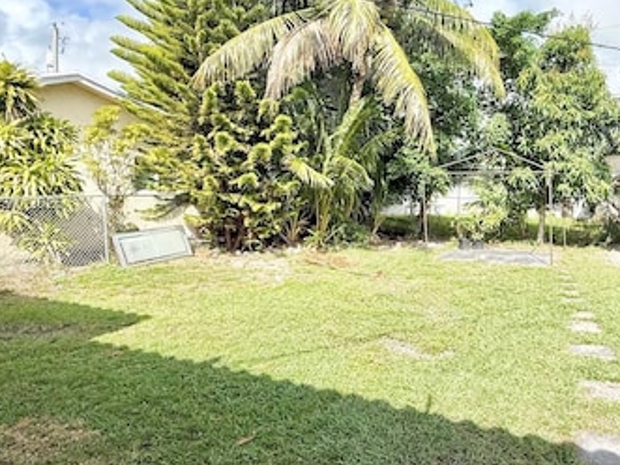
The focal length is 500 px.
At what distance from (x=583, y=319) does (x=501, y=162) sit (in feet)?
21.9

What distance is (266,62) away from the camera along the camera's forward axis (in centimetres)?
1011

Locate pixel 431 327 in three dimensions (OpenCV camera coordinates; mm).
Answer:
(1311, 992, 5204)

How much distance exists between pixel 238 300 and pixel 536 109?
25.5 ft

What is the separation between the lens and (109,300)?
7.16 m

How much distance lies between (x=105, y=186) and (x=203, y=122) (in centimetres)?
215

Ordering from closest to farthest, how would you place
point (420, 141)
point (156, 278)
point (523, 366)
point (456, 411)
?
point (456, 411)
point (523, 366)
point (156, 278)
point (420, 141)

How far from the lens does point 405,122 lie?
998 centimetres

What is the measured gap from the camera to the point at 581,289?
656 cm

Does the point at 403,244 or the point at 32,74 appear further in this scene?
the point at 403,244

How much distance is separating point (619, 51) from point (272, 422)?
10471 millimetres

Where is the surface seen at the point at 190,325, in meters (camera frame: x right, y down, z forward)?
(-1.17, 0.96, 5.79)

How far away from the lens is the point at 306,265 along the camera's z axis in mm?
9240

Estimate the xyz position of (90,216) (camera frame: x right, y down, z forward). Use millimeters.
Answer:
(-3784, -338, 10257)

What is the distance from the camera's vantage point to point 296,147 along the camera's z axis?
9.77 m

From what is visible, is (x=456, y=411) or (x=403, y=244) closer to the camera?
(x=456, y=411)

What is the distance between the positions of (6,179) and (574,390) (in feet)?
28.9

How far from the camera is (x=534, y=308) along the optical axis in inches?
224

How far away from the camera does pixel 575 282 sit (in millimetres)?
7051

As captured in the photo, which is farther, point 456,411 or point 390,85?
point 390,85

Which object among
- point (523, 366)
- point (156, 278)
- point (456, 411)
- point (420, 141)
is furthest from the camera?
point (420, 141)

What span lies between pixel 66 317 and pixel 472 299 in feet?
15.4

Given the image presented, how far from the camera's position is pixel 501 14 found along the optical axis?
11089mm
